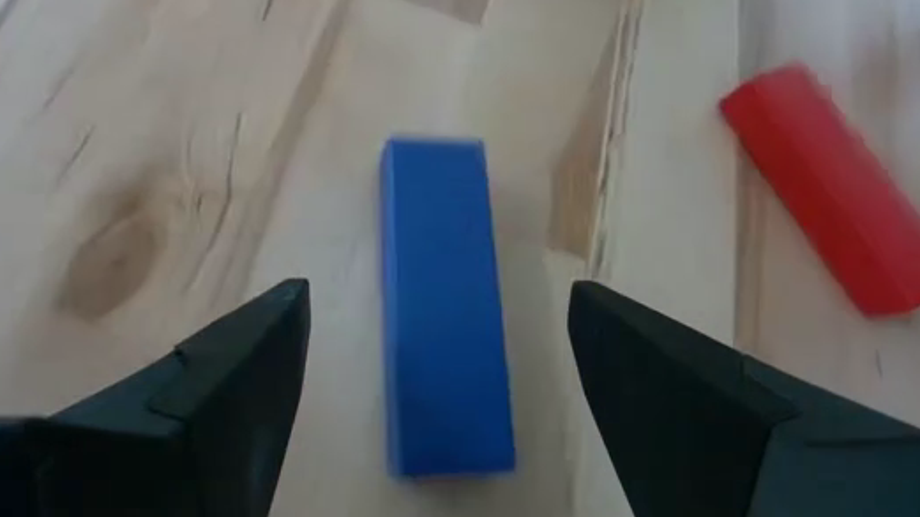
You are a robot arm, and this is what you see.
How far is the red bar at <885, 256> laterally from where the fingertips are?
12.9 centimeters to the right

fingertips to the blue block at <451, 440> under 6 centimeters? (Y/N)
Y

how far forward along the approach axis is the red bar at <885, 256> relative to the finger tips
5.2 centimeters

